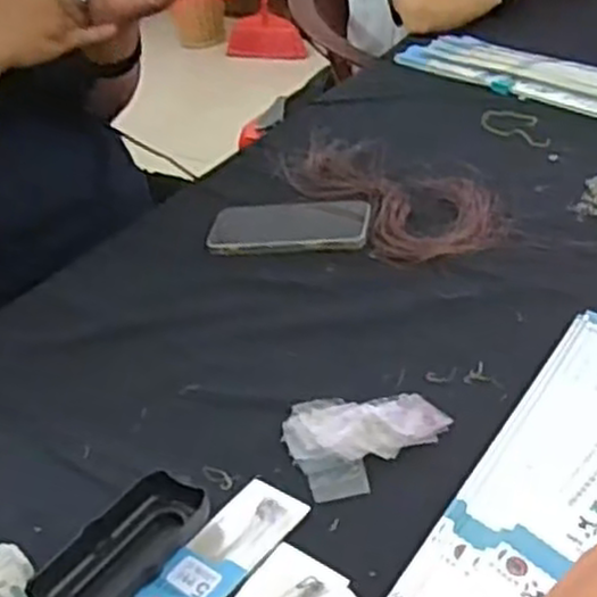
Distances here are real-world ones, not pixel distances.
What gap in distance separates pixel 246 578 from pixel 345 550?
0.060 meters

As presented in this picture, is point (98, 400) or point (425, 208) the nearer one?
point (98, 400)

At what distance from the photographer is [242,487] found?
54.1 cm

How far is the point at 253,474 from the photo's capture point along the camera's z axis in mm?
549

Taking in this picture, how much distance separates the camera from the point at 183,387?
0.652 meters

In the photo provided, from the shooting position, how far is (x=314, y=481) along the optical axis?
53.6 centimetres

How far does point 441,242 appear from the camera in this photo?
2.479ft

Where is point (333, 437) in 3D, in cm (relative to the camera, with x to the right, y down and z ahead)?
(2.4, 9.4, 55.6)

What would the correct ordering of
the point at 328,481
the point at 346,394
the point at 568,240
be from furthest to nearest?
1. the point at 568,240
2. the point at 346,394
3. the point at 328,481

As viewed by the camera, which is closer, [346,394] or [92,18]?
[346,394]

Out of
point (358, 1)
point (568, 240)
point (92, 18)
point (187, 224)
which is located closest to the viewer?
point (568, 240)

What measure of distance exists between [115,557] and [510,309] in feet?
1.156

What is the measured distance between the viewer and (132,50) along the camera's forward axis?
97.2 centimetres

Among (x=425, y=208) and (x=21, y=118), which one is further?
(x=21, y=118)

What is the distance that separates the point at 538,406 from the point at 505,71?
0.658m

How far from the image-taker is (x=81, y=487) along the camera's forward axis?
572 mm

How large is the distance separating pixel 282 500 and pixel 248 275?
11.44 inches

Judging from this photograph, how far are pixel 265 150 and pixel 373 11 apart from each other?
705 millimetres

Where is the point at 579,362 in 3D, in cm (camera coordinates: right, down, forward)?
(19.6, 4.4, 56.8)

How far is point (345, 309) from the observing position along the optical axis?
0.715 metres

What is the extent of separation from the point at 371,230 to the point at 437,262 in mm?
81

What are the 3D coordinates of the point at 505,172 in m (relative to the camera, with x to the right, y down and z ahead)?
(0.212, -0.128, 0.851)

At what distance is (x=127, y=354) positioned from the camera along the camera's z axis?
0.703m
